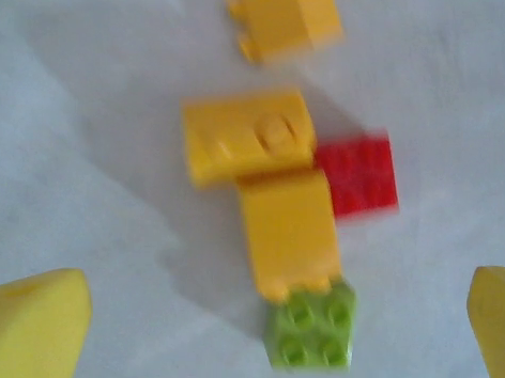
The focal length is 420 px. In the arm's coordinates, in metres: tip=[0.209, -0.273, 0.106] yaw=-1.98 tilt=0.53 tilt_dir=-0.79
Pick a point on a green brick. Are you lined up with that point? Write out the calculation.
Green brick: pixel (310, 328)
Where the gripper would land: (243, 237)
Error right in the image: about 0.028 m
Error up in the image: about -0.040 m
Image right, in the arm's axes = (cos(yaw), sin(yaw)) = (cos(-1.98), sin(-1.98)) = (-0.398, -0.917)
Image up, in the arm's axes = (-sin(yaw), cos(yaw)) = (0.917, -0.398)
Move = error right * image right + error up * image up = 0.028 * (-0.398, -0.917) + (-0.040) * (0.917, -0.398) = (-0.048, -0.010) m
Target = tip + move = (0.209, -0.273) + (-0.048, -0.010) = (0.161, -0.283) m
Length of the move = sqrt((-0.048)^2 + (-0.010)^2) = 0.049 m
Lined up (within 0.02 m)? 0.049 >= 0.02, so no
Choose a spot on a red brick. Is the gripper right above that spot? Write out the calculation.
Red brick: pixel (358, 175)
Where the gripper would land: (243, 237)
Error right in the image: about 0.046 m
Error up in the image: about 0.020 m
Image right, in the arm's axes = (cos(yaw), sin(yaw)) = (cos(-1.98), sin(-1.98)) = (-0.398, -0.917)
Image up, in the arm's axes = (-sin(yaw), cos(yaw)) = (0.917, -0.398)
Move = error right * image right + error up * image up = 0.046 * (-0.398, -0.917) + 0.020 * (0.917, -0.398) = (0.000, -0.050) m
Target = tip + move = (0.209, -0.273) + (0.000, -0.050) = (0.209, -0.323) m
Length of the move = sqrt(0.000^2 + (-0.050)^2) = 0.050 m
Lined up (within 0.02 m)? 0.050 >= 0.02, so no
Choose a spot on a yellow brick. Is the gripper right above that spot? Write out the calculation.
Yellow brick: pixel (289, 232)
Where the gripper would land: (243, 237)
Error right in the image: about 0.016 m
Error up in the image: about 0.001 m
Image right, in the arm's axes = (cos(yaw), sin(yaw)) = (cos(-1.98), sin(-1.98)) = (-0.398, -0.917)
Image up, in the arm's axes = (-sin(yaw), cos(yaw)) = (0.917, -0.398)
Move = error right * image right + error up * image up = 0.016 * (-0.398, -0.917) + 0.001 * (0.917, -0.398) = (-0.005, -0.015) m
Target = tip + move = (0.209, -0.273) + (-0.005, -0.015) = (0.204, -0.288) m
Length of the move = sqrt((-0.005)^2 + (-0.015)^2) = 0.016 m
Lined up (within 0.02 m)? 0.016 < 0.02, so yes
